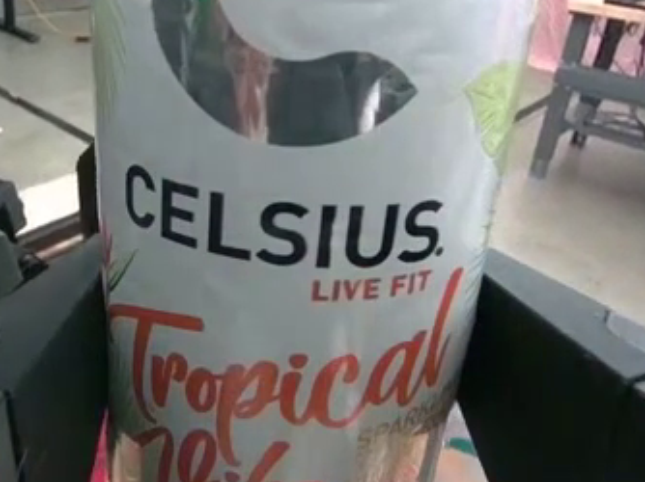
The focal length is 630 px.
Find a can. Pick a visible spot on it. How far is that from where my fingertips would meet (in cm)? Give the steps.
Where the fingertips would meet: at (291, 265), depth ~ 10.9 cm
Can: at (313, 16), depth ~ 6.0 cm
Forward = object depth - fingertip depth = 6.0 - 10.9 = -4.9 cm
Right of the fingertips ~ -0.3 cm
Down from the fingertips ~ -3.2 cm
Straight-line distance = sqrt(forward**2 + right**2 + down**2) = sqrt((-4.9)**2 + (-0.3)**2 + (-3.2)**2) = 5.9 cm
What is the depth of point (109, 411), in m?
0.091
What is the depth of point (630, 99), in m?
2.618
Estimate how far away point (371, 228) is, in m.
0.067
